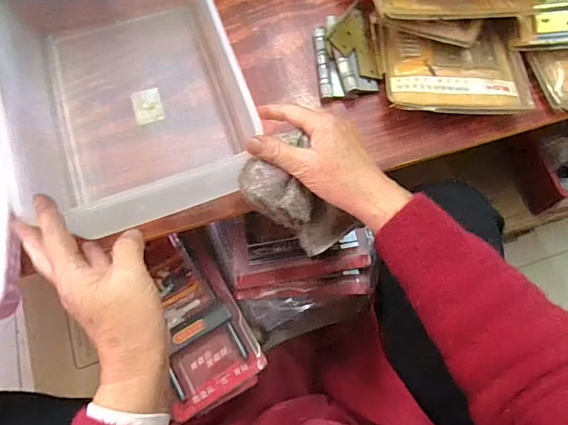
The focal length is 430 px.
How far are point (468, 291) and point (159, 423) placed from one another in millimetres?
241

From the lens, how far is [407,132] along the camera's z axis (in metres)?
0.481

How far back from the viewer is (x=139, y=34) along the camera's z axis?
0.538 metres

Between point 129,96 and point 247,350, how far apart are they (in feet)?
1.162

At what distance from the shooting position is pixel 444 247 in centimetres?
32.8

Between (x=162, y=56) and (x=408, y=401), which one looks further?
(x=162, y=56)

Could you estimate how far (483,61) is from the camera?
0.472m

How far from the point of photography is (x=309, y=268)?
1.922 feet

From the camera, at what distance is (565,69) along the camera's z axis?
47.5 cm

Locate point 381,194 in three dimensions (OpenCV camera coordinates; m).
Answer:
(0.080, -0.015, 0.345)

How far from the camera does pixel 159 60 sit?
1.715 feet

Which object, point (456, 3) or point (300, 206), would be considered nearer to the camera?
point (300, 206)

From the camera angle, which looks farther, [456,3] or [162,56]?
[162,56]

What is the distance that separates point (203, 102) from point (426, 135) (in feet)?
0.866

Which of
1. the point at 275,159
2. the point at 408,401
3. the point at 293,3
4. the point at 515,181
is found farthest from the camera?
the point at 515,181

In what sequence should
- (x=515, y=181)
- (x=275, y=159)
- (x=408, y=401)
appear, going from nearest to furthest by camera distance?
(x=275, y=159), (x=408, y=401), (x=515, y=181)

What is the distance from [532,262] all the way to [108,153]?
2.832ft

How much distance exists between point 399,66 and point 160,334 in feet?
1.234

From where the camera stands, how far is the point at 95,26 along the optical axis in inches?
21.66

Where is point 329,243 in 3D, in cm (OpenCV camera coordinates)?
(4.5, 2.9, 41.5)

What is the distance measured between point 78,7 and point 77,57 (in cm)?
6.4

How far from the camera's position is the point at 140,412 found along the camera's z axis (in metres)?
0.303

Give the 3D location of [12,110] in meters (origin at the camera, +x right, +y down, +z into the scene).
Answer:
(-0.257, -0.099, 0.419)
